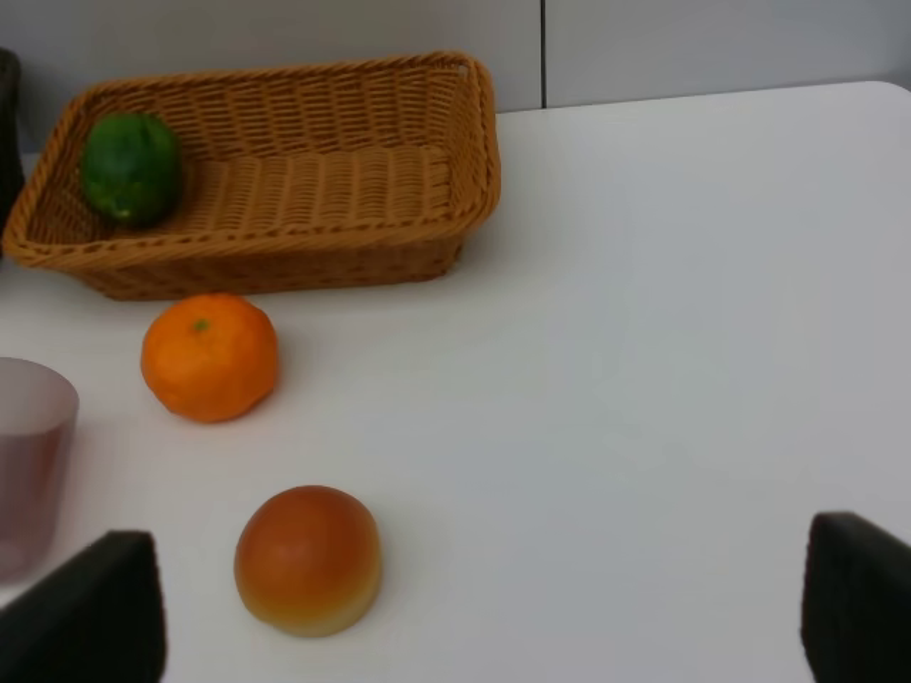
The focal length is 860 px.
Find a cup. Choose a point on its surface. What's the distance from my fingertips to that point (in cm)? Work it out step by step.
Where the fingertips would meet: at (488, 567), depth ≈ 12.0 cm
Cup: at (29, 456), depth ≈ 42.7 cm
Forward = object depth - fingertip depth = 42.7 - 12.0 = 30.7 cm
Right of the fingertips ≈ -21.4 cm
Down from the fingertips ≈ 2.3 cm
Distance = sqrt(forward^2 + right^2 + down^2) = sqrt(30.7^2 + (-21.4)^2 + 2.3^2) = 37.5 cm
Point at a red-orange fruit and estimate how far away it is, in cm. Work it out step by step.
Location: (309, 559)
Edge pixels: (308, 487), (308, 636)
Size in the image = 636 - 487 = 149 px
Actual size ≈ 6.5 cm
Distance from the camera = focal length * actual size / size in the image = 860 * 6.5 / 149 = 37.5 cm
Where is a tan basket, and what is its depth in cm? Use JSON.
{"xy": [258, 256], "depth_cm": 50.3}
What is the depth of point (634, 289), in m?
0.52
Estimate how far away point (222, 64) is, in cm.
62.6
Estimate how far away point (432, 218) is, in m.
0.48
